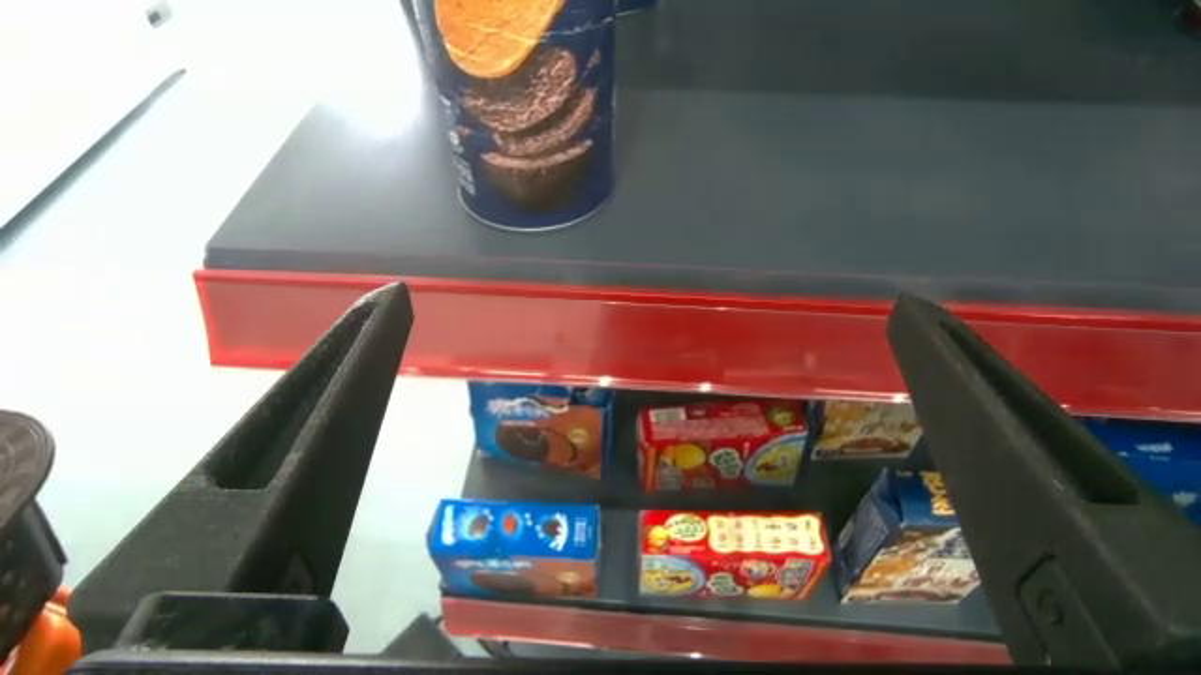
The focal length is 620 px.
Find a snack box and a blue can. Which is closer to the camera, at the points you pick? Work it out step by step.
Snack box: at (723, 554), depth: about 47.4 cm
Blue can: at (518, 53), depth: about 19.5 cm
Compare the depths: 19.5 < 47.4
Answer: blue can
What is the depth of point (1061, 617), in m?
0.078
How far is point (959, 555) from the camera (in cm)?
45.0
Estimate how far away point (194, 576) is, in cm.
6.7
